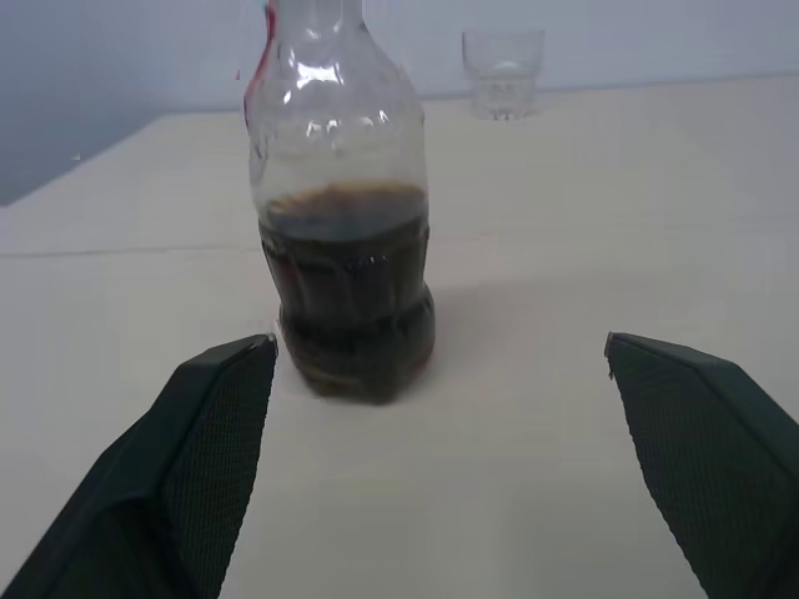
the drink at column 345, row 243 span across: 2.2 inches
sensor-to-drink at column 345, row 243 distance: 6.6 inches
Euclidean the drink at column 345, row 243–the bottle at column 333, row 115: 1.6 inches
